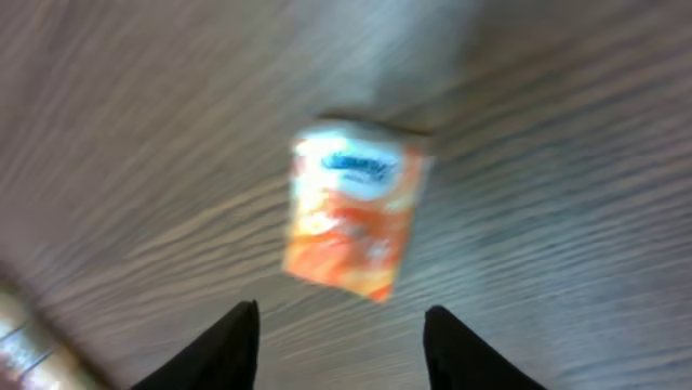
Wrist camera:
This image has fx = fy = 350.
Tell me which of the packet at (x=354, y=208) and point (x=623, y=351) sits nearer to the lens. packet at (x=354, y=208)
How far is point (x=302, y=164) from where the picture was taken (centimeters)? 14
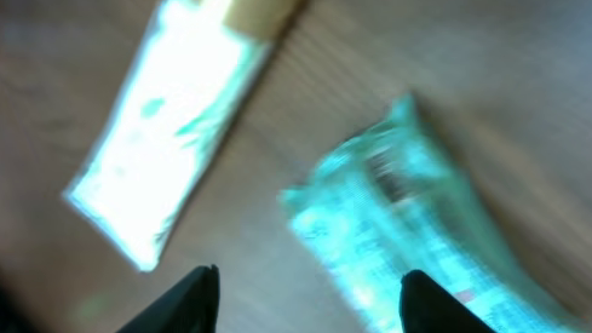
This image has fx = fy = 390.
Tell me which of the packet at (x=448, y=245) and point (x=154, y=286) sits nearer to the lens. packet at (x=448, y=245)
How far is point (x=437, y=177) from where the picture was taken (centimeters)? 17
